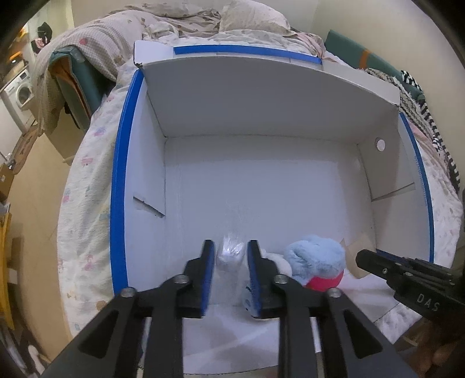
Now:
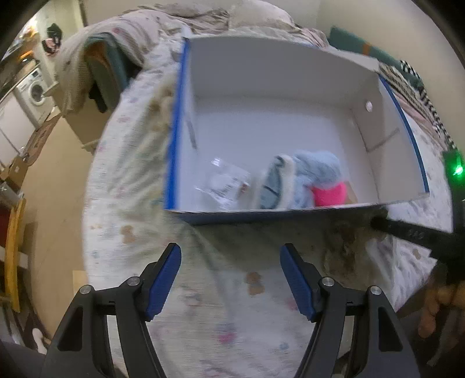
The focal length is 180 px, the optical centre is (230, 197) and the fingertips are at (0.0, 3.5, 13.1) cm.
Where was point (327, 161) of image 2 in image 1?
[329, 260]
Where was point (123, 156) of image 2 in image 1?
[87, 215]
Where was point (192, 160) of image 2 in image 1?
[155, 234]
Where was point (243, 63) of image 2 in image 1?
[226, 93]
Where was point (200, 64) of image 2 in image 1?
[162, 97]
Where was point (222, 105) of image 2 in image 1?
[199, 148]
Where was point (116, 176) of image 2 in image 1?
[81, 240]
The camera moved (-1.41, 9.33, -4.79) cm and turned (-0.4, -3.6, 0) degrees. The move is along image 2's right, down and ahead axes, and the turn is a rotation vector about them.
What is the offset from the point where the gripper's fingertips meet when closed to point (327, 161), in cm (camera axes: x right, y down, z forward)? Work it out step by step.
In image 1: (329, 260)
Lens distortion: too large to triangulate
Depth ≈ 17.6 cm
Right of the camera ≈ 10.8 cm
Down from the camera ≈ -4.0 cm
From the fingertips = (right, down, depth) - fingertips = (10.8, -4.0, 17.6) - (0.0, 3.5, 13.1) = (10.8, -7.5, 4.5) cm
Would closing now pinch that exact spot? no
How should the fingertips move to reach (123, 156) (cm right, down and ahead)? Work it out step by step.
In image 1: (87, 215)
Lens distortion: too large to triangulate
Depth ≈ 25.7 cm
Right of the camera ≈ -17.9 cm
Down from the camera ≈ -6.9 cm
From the fingertips = (right, down, depth) - fingertips = (-17.9, -6.9, 25.7) - (0.0, 3.5, 13.1) = (-17.9, -10.4, 12.6) cm
Would closing now pinch that exact spot? no
